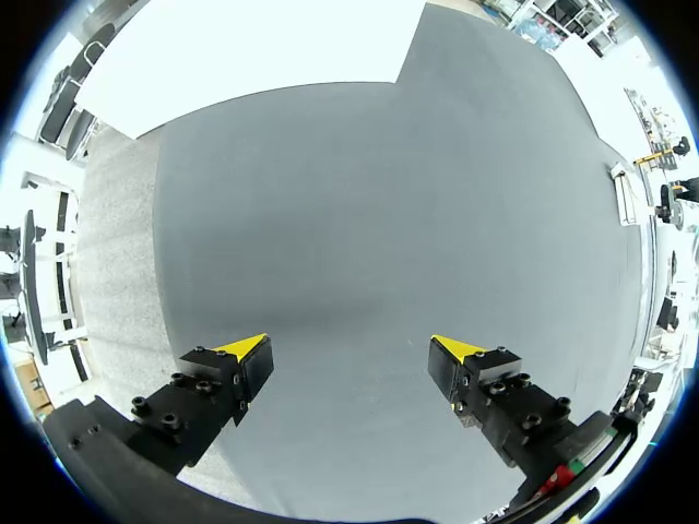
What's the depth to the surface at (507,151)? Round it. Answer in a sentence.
It's roughly 23cm from the lens.
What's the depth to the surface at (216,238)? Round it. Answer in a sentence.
It's roughly 21cm from the lens.
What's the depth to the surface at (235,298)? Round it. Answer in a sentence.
It's roughly 21cm from the lens.
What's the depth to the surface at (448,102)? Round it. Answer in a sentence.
It's roughly 22cm from the lens.
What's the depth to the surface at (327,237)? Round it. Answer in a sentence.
It's roughly 21cm from the lens.
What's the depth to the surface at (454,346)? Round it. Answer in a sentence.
It's roughly 9cm from the lens.
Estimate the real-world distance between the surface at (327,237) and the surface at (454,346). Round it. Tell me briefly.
About 15cm, straight-line.
